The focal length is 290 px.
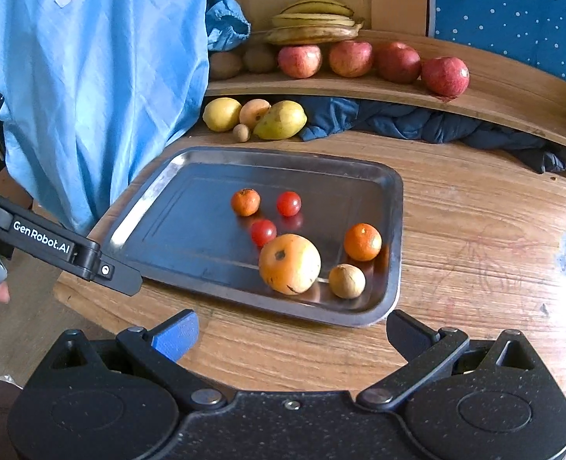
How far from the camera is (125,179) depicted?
357mm

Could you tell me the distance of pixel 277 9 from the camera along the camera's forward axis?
38.7 centimetres

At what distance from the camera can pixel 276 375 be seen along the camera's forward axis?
0.623 ft

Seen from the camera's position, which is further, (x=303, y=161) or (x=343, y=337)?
(x=303, y=161)

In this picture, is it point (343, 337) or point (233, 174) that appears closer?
point (343, 337)

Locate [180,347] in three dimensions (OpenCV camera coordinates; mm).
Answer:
(-40, 45, 102)

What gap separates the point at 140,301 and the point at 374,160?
30.8cm

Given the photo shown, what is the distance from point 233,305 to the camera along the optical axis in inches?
9.13

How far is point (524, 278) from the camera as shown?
0.669 ft

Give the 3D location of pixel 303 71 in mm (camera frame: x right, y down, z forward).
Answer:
(27, -225, 369)

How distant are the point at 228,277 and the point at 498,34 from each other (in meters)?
0.510

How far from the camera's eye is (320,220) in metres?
0.284

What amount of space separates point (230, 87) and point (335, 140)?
18.2 centimetres

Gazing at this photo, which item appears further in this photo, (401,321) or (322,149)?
(322,149)

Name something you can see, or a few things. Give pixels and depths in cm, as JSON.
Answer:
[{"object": "lemon", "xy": [222, 114], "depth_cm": 40.4}, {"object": "steel tray", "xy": [164, 184], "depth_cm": 35.3}, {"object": "dark cloth", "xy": [425, 124], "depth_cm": 35.4}, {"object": "curved wooden shelf", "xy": [503, 102], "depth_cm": 31.5}, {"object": "brownish small fruit", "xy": [346, 280], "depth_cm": 20.9}, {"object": "pear", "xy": [281, 120], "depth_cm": 36.4}]

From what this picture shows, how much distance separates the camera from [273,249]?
21.9cm

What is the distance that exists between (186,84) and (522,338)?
463 millimetres

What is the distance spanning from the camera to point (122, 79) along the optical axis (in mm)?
309
